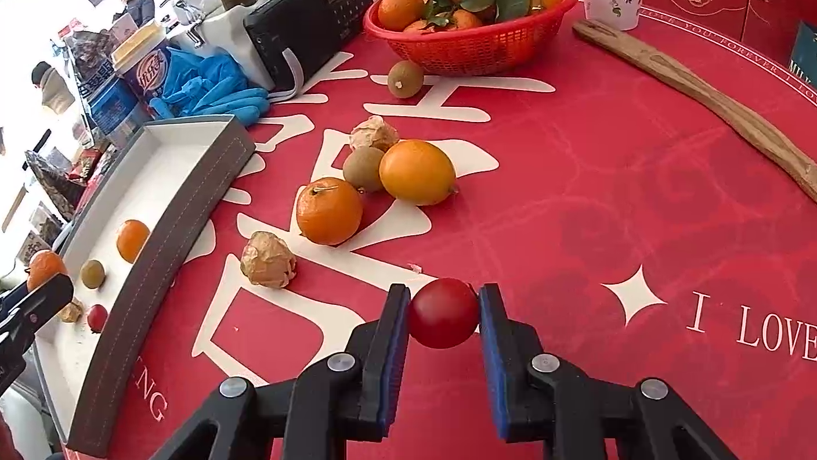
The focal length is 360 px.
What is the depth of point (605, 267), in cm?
14.3
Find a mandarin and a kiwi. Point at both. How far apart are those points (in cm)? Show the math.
Mandarin: pixel (329, 211), depth ≈ 16.3 cm
Kiwi: pixel (405, 79), depth ≈ 23.5 cm
Difference in the image plane ≈ 9.3 cm
Depth difference = 23.5 − 16.3 = 7.2 cm
Total distance = √(difference in the image plane² + depth difference²) = √(9.3² + 7.2²) = 11.8 cm
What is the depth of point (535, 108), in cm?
21.6
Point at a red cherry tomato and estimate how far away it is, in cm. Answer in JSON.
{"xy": [443, 312], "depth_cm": 10.8}
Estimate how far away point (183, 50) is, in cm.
29.9
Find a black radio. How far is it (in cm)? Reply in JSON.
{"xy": [310, 18], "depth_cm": 28.7}
